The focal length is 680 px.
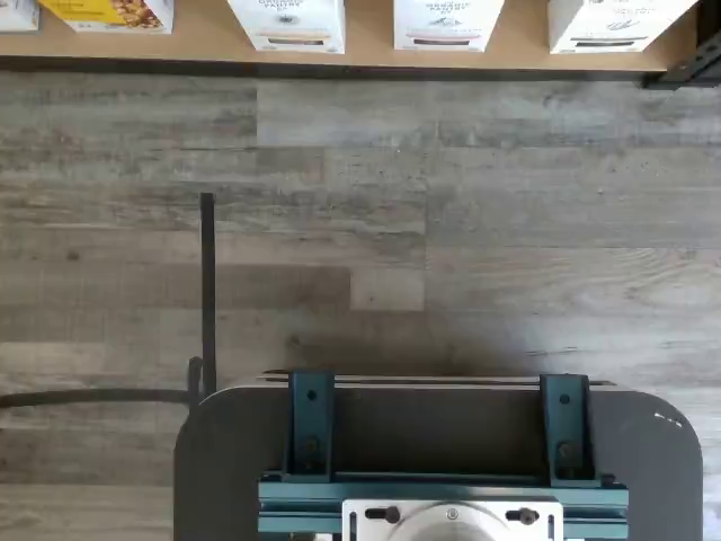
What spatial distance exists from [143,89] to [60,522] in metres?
0.645

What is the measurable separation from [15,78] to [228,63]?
0.334 metres

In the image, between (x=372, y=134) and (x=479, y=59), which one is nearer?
(x=479, y=59)

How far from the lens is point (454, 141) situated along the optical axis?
3.222ft

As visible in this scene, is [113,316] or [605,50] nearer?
[605,50]

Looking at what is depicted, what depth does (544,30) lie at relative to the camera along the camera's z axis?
2.970 ft

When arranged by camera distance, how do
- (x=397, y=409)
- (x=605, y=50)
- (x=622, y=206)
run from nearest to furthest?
1. (x=397, y=409)
2. (x=605, y=50)
3. (x=622, y=206)

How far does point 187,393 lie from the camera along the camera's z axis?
3.268ft

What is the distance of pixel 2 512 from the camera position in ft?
3.307

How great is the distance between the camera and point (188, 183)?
3.266 feet

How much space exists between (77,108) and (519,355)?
29.05 inches

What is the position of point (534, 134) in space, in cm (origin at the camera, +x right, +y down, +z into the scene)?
(23.6, -21.3, 97.8)

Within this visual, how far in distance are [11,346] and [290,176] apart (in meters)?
0.480

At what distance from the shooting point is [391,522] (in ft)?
1.912

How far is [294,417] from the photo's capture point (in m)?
0.630

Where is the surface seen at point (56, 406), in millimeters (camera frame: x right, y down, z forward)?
(-460, 181, 1005)

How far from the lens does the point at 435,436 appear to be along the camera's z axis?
25.61 inches

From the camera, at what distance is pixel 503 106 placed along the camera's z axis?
3.215 feet

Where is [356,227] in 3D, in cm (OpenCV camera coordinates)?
(-2.0, -8.1, 98.7)

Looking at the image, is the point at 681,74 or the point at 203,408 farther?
the point at 681,74

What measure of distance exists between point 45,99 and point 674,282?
947 mm

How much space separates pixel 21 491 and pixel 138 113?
1.909 feet

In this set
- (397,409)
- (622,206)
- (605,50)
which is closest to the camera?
(397,409)
